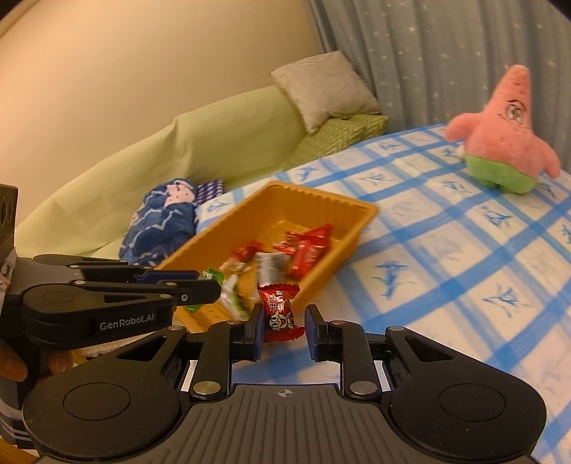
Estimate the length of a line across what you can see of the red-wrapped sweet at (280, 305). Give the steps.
Real size ≈ 3.2 cm
Endpoints: (278, 284), (284, 341)
Size in the image = √((284 - 278)² + (341 - 284)²) = 57 px
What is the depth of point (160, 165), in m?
1.244
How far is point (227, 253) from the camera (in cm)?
42.0
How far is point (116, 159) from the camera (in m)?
1.211
